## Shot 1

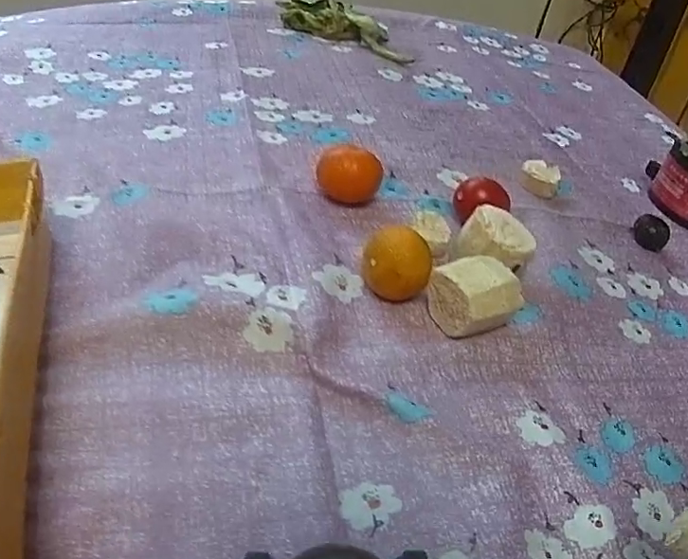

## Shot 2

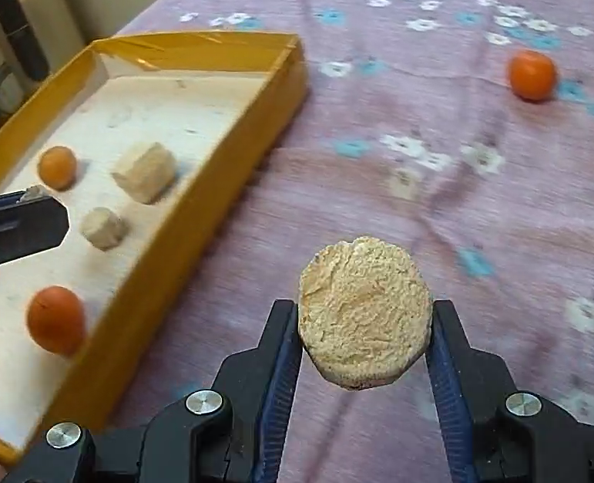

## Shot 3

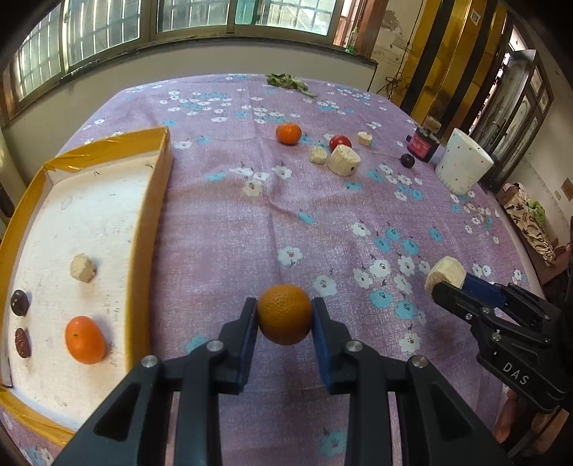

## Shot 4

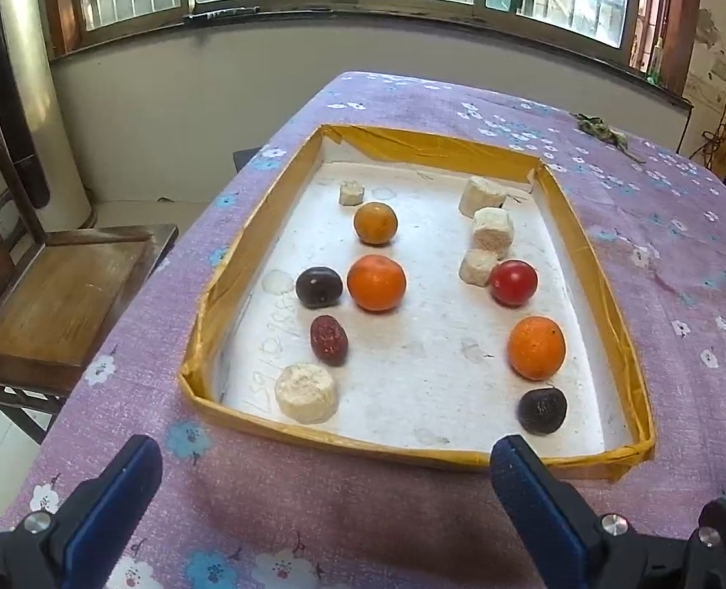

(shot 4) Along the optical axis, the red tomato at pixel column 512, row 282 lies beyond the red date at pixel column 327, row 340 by 4 cm.
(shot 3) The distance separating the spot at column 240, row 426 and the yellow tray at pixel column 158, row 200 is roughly 19 cm.
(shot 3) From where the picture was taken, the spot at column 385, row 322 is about 16 cm away.
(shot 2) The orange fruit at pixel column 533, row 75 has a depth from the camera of 26 cm.
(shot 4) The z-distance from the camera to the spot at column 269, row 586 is 12 cm.
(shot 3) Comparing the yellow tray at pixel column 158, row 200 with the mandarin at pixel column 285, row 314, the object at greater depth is the yellow tray.
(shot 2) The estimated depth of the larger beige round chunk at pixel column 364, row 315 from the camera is 11 cm.
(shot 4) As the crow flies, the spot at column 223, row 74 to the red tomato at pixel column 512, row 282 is 148 cm.
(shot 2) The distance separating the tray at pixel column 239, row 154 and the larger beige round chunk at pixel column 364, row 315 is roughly 18 cm.
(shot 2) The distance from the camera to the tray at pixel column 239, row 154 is 27 cm.
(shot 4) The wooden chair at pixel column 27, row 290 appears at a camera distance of 60 cm.
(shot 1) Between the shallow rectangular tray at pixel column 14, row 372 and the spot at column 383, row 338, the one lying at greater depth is the spot at column 383, row 338.
